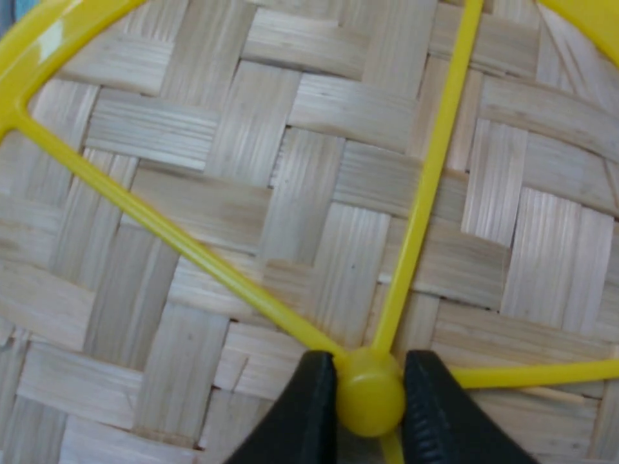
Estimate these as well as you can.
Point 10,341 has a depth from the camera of 5.0 in.
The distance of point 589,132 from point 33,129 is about 4.6 in.
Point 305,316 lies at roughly 4.6 in from the camera.
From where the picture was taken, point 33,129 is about 5.1 in away.
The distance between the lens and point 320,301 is 4.6 in.
